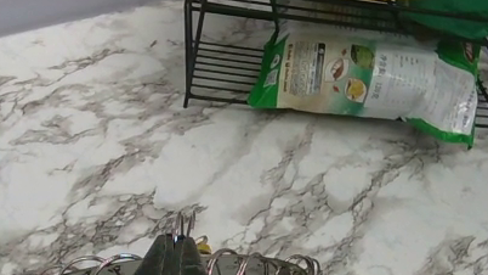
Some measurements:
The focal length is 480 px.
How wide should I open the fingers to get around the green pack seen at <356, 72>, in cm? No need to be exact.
9
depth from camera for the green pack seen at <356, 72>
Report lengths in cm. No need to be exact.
52
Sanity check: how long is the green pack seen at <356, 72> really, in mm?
250
